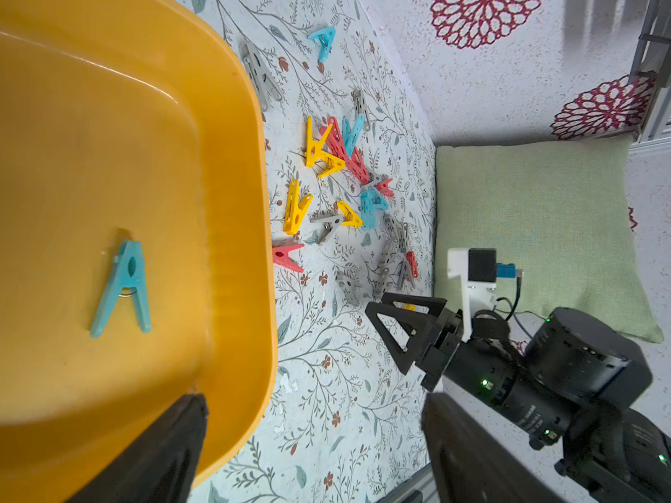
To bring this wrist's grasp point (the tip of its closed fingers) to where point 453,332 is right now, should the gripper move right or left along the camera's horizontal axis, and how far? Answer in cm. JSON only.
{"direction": "right", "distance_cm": 12.8}

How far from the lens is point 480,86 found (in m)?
0.63

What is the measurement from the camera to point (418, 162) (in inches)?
25.62

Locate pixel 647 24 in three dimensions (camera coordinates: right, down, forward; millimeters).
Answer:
(437, -298, 419)

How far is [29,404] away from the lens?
5.24 inches

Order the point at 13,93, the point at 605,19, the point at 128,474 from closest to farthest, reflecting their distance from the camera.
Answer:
the point at 128,474, the point at 13,93, the point at 605,19

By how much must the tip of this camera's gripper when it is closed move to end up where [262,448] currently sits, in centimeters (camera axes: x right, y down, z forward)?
(-6.4, 12.5, 16.9)

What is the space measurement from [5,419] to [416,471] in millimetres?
634

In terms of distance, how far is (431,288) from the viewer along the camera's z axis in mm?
695

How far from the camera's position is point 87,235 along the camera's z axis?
0.15 m

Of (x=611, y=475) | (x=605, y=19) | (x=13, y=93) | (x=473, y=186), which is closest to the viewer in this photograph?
(x=13, y=93)

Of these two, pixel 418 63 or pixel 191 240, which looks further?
pixel 418 63

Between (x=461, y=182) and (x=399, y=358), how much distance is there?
53.2 cm

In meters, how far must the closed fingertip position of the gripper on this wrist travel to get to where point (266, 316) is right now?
0.11

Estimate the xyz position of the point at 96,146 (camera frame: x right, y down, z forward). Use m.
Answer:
(-0.142, -0.059, 0.158)

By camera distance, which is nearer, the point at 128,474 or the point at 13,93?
the point at 128,474

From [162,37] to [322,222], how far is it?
21.6 cm

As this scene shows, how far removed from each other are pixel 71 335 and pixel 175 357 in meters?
0.06

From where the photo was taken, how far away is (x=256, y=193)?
0.20m

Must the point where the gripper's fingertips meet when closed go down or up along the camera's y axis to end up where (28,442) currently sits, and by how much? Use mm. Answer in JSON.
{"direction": "down", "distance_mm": 41}

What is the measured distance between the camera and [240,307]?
212 mm

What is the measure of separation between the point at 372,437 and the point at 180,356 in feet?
1.13

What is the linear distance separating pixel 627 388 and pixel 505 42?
56.1 cm

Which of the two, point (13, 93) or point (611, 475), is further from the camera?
point (611, 475)

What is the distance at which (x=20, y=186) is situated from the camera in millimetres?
131

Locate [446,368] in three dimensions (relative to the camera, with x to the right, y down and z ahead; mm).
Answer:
(113, 112, 296)

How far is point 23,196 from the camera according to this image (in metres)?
0.13
